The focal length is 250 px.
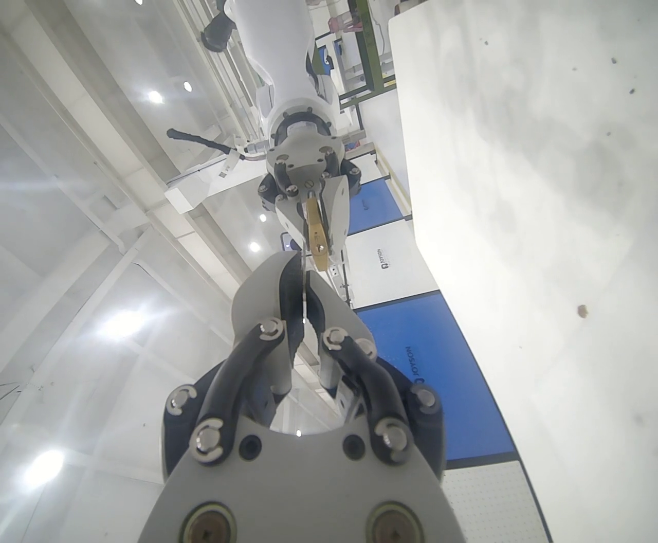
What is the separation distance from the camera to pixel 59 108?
2877 mm

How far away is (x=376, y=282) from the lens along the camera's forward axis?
2919 millimetres

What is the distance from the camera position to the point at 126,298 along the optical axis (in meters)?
3.203

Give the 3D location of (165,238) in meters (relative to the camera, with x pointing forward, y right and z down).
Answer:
(3.961, -2.376, -0.580)

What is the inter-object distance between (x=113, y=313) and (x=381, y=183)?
4.563m

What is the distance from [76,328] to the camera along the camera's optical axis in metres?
2.630

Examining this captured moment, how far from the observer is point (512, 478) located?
4.619 ft

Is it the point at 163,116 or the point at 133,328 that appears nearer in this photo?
the point at 133,328

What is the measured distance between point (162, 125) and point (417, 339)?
5108mm

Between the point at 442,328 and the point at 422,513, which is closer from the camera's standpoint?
the point at 422,513

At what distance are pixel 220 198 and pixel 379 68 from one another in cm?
415.0

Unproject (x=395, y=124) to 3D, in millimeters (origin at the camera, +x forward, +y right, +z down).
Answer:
(3142, 1098, -1955)

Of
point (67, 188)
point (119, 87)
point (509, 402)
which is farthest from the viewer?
point (119, 87)

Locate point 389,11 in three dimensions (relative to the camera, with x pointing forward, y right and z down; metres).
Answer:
(1.839, 0.638, -2.137)

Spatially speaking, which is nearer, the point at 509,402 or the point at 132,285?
the point at 509,402

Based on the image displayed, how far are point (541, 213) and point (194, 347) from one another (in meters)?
4.535

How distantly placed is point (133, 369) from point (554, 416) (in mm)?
3989

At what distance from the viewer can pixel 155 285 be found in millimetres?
3625

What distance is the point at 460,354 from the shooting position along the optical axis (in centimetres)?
205.6

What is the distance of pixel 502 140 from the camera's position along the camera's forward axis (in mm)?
245

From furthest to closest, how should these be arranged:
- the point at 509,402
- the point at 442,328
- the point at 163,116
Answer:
1. the point at 163,116
2. the point at 442,328
3. the point at 509,402

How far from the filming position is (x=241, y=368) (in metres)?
0.077

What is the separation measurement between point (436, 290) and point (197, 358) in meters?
3.727
